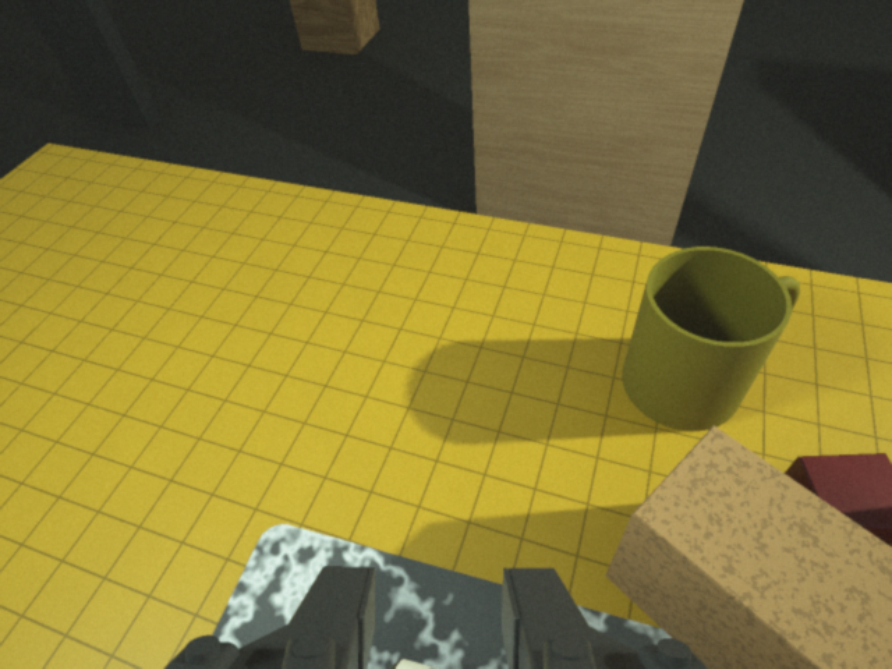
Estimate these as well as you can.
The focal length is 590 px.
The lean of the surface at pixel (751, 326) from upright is 0°.
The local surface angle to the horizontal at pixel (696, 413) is 90°.
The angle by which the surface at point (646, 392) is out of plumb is 0°.
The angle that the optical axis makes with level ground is 50°.
